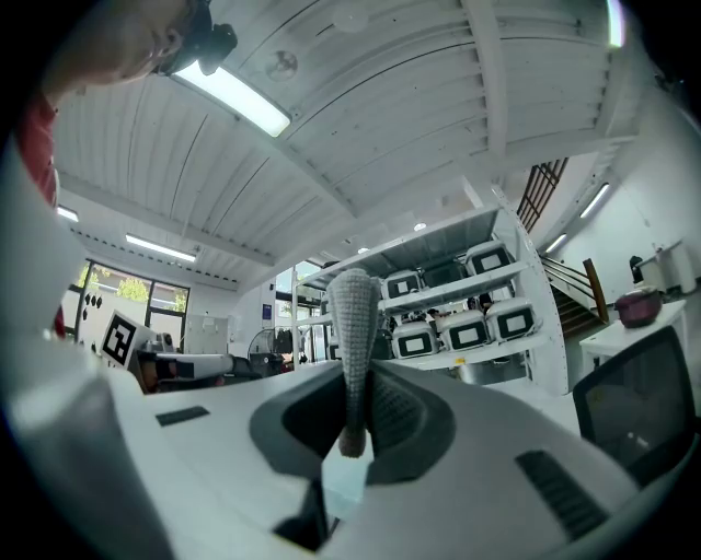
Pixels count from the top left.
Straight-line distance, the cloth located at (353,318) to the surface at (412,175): 2.23 m.
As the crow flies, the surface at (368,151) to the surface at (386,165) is 0.28 m.
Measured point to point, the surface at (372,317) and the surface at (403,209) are 2.06 m apart.
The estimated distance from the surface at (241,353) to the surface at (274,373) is 2.29 m.
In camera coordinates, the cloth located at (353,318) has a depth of 0.09 m.
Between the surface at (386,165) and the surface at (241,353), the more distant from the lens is the surface at (241,353).
